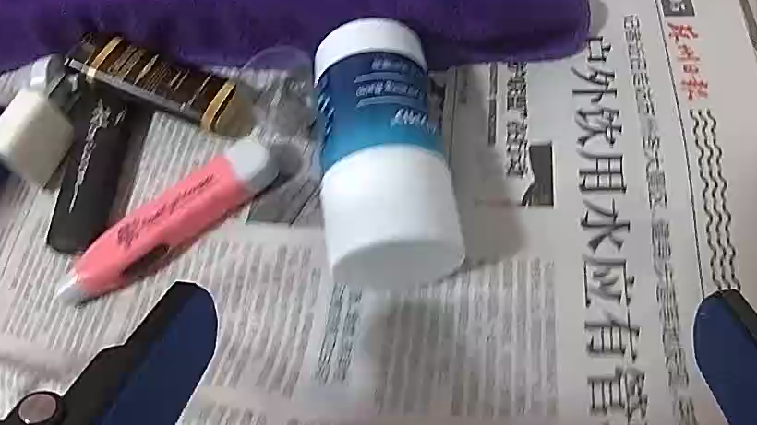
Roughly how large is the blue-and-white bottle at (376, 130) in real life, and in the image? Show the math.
Real size ≈ 8.1 cm
Endpoints: (358, 19), (402, 289)
Size in the image = √((402 - 358)² + (289 - 19)²) = 274 px
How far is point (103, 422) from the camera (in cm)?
6.1
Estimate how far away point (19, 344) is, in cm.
13.9
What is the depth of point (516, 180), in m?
0.17
